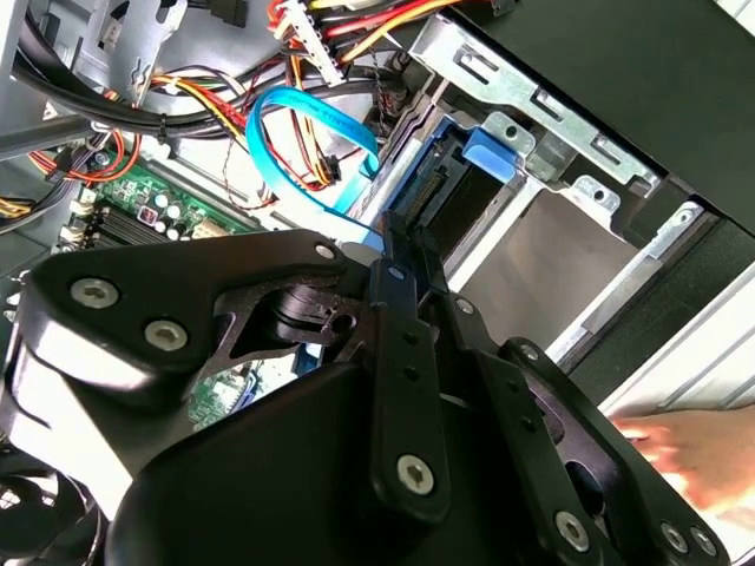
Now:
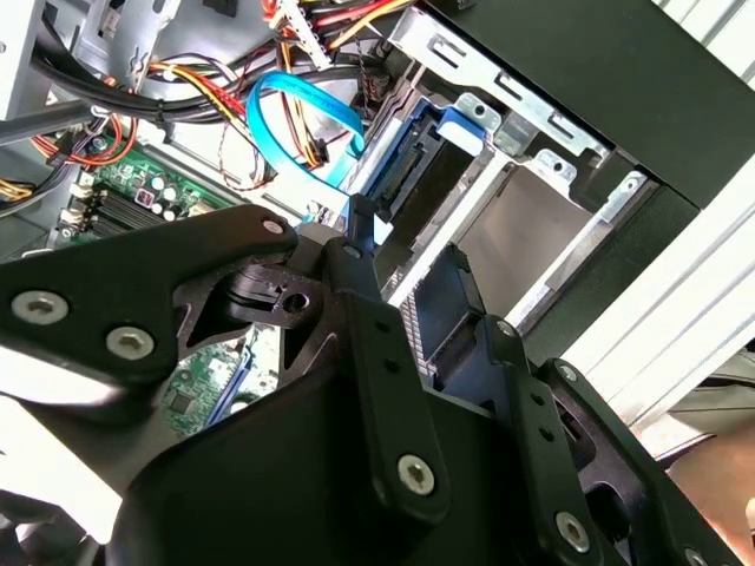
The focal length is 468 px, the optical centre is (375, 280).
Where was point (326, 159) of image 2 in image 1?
[338, 177]
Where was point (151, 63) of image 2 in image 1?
[154, 75]
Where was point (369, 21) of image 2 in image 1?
[387, 31]
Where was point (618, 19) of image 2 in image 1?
[679, 28]
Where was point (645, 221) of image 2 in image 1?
[701, 258]
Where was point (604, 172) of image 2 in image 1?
[654, 203]
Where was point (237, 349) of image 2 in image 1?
[242, 373]
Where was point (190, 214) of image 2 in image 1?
[195, 233]
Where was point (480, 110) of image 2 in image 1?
[512, 131]
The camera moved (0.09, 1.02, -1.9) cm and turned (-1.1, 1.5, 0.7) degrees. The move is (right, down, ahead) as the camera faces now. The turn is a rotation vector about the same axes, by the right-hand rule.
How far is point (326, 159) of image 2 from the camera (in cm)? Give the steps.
Same point in image 1: (338, 177)
Lens distortion: small
Corrected for the turn = (338, 177) rotated by (1.1, -1.5, -0.7) degrees = (324, 168)
Parallax in y = 168 - 159 = 9 px, too small to triangulate
Depth: about 29.3 cm
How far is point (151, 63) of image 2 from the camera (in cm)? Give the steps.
Same point in image 1: (154, 75)
Lens distortion: small
Corrected for the turn = (154, 75) rotated by (1.1, -1.5, -0.7) degrees = (134, 64)
Parallax in x = 134 - 151 = -17 px
Pixels from centre = 134 - 375 = -241 px
Depth = (focal length * move right - pixels from centre * move ahead) / parallax = (468 * 0.09 - (-241) * (-1.9)) / (-17) = (42.12 - 457.9) / (-17) = -415.78 / (-17) = 24.5 cm
